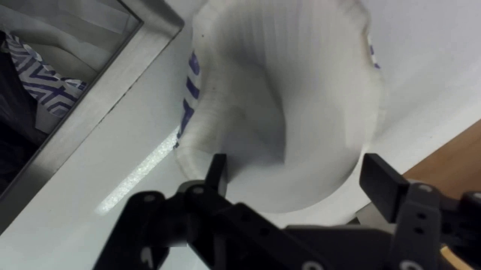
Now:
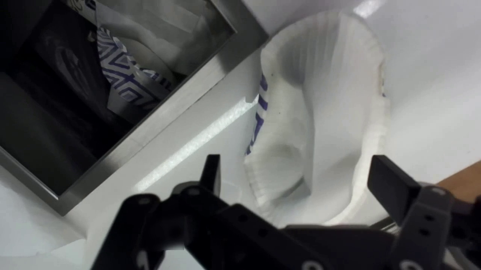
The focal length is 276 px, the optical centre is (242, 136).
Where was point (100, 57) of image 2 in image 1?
[18, 70]
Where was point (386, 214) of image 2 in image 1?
[352, 215]
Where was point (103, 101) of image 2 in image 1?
[30, 121]
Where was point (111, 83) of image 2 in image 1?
[36, 99]
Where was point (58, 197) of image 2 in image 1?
out of view
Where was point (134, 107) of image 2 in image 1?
hidden
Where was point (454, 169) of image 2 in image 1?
[417, 156]
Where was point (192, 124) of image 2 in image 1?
[113, 139]
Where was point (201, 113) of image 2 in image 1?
[122, 125]
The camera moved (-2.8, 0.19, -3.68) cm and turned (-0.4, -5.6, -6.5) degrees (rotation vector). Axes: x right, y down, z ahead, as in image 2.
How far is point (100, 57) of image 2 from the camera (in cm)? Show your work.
Same point in image 1: (18, 70)
Lens distortion: small
Corrected for the turn = (18, 70) rotated by (0.4, 5.6, 6.5) degrees = (67, 51)
Parallax in x = 67 − 100 = -33 px
Pixels from centre = 67 − 242 = -175 px
Depth = (focal length × move right − pixels from centre × move ahead) ÷ parallax = (276 × (-2.8) − (-175) × (-3.68)) ÷ (-33) = (-772.8 − 644) ÷ (-33) = -1416.8 ÷ (-33) = 42.9 cm
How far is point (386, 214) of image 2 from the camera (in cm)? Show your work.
Same point in image 1: (352, 215)
Lens distortion: small
Corrected for the turn = (352, 215) rotated by (0.4, 5.6, 6.5) degrees = (374, 230)
Parallax in y = 230 − 214 = 16 px
Pixels from centre = 230 − 136 = 94 px
Depth = (focal length × move down − pixels from centre × move ahead) ÷ parallax = (276 × 0.19 − 94 × (-3.68)) ÷ 16 = (52.44 − (-345.92)) ÷ 16 = 398.36 ÷ 16 = 24.9 cm
